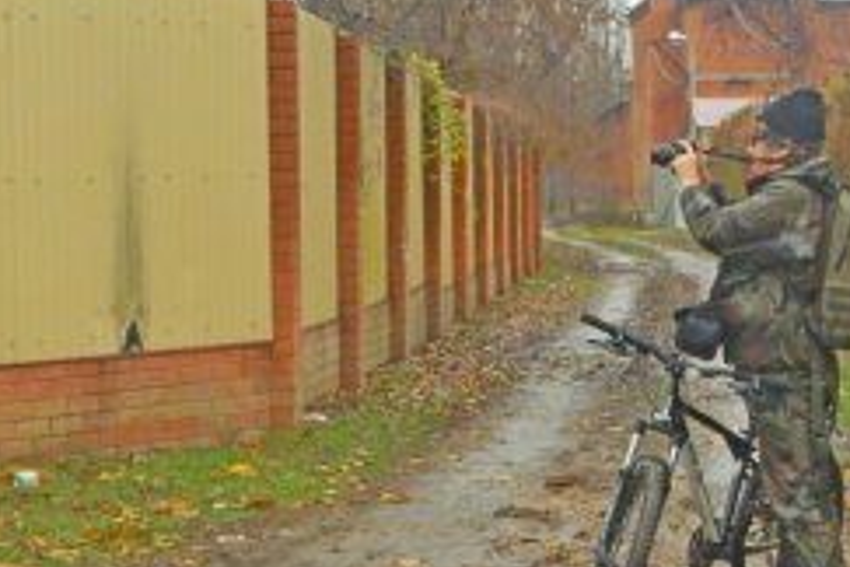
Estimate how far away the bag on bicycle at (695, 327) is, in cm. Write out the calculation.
Opposite edges: (705, 301), (705, 360)
Actual size ~ 19.0 cm
Size in pixels = 360 - 301 = 59 px
Focal length ~ 2240 px
Depth = focal length * actual size / size in pixels = 2240 * 19.0 / 59 = 721.4 cm
